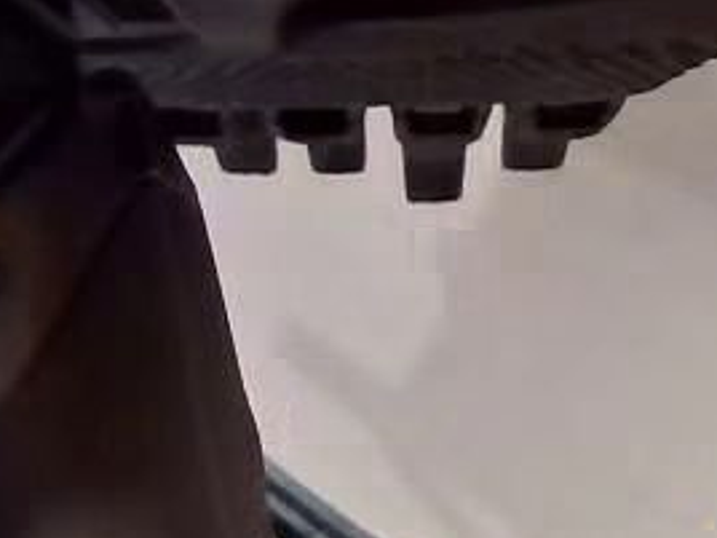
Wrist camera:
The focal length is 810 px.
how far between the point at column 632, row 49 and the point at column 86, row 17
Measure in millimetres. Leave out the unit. 45
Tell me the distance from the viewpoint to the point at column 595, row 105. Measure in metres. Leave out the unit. 0.100
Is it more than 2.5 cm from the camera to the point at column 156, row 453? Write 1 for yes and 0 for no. 1
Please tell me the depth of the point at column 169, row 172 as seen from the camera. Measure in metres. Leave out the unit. 0.068
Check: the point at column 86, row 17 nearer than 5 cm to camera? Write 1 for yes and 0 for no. 0
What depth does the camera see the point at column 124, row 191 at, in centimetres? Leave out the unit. 5.9
